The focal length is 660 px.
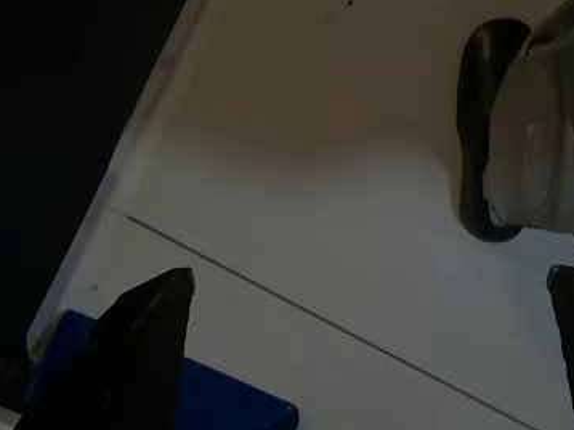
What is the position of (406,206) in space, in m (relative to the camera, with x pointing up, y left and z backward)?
(0.008, -0.110, -0.597)

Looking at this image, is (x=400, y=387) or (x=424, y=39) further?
(x=400, y=387)

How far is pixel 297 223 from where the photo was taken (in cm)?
61.2

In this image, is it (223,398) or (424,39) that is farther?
(223,398)

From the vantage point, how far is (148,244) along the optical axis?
63.1 centimetres

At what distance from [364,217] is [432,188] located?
6.7 centimetres

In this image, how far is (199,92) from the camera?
1.922 ft

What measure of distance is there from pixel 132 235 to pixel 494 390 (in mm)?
390

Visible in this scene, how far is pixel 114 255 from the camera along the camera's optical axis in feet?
2.090

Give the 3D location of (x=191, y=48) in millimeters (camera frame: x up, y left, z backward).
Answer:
(143, 82, -576)

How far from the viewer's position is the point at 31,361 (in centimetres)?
67.2

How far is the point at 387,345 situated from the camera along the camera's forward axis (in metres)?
0.640

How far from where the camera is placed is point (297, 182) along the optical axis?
600 millimetres

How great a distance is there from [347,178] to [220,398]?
0.850ft

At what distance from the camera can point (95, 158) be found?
61.2 centimetres

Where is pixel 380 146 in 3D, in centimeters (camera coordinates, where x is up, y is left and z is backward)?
(6.1, -8.4, -58.3)

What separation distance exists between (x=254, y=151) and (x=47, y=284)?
24.4cm

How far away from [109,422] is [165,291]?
29 mm

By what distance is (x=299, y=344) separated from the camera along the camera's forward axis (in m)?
0.646

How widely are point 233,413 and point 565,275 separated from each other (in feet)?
1.977
